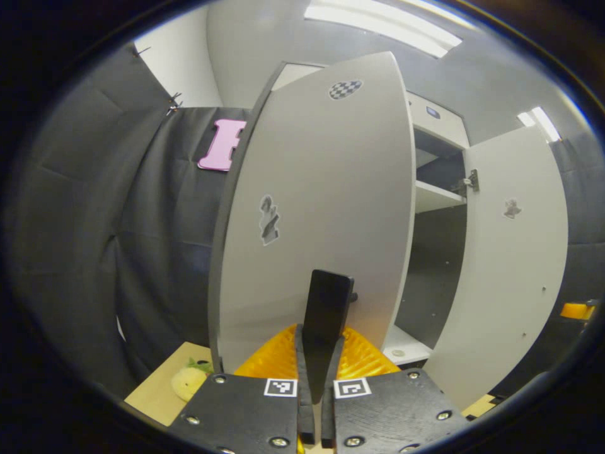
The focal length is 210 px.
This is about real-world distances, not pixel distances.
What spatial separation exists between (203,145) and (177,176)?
19.1cm

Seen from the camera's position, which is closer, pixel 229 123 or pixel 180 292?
pixel 180 292

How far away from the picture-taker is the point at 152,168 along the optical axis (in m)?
0.644

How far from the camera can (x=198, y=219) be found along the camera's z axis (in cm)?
66.0

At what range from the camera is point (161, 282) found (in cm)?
57.6

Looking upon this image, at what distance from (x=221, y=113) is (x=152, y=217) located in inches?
25.05

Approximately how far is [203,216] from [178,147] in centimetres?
40.5

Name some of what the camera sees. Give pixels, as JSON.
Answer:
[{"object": "shelf", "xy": [438, 195]}]

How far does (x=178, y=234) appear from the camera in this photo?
63.0 cm

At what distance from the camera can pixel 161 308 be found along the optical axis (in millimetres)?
556

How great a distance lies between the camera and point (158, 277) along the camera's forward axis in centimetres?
57.8

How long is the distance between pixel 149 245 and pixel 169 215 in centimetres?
15.4

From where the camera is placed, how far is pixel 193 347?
19.57 inches

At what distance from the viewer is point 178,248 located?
0.619 m

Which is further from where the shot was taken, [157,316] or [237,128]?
[237,128]

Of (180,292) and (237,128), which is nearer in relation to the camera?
(180,292)

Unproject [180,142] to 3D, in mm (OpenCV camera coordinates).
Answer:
(-550, -427, 706)

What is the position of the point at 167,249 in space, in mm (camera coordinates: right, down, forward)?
(-492, 89, 608)
